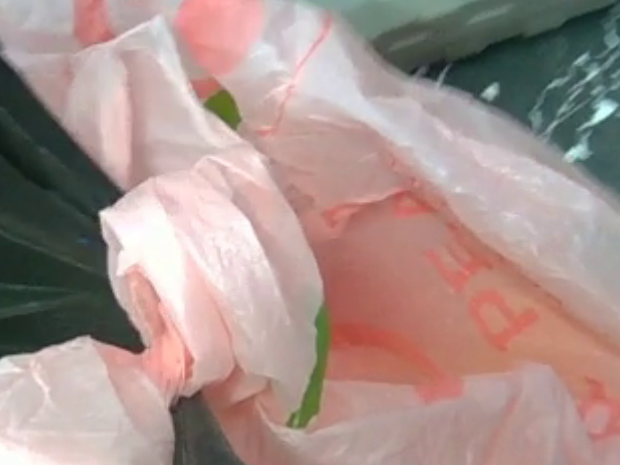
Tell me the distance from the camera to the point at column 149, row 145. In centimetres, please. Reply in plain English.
By my estimate, the point at column 149, row 145 is 18.6 centimetres from the camera.
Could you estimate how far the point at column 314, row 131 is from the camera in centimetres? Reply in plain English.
The range from the camera to the point at column 314, row 131 is 20.3 centimetres.
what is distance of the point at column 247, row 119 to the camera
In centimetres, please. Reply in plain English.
The point at column 247, row 119 has a depth from the camera of 20.4 centimetres.
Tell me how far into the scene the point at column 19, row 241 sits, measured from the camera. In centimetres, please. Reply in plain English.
The z-distance from the camera to the point at column 19, row 241 is 15.6 centimetres.
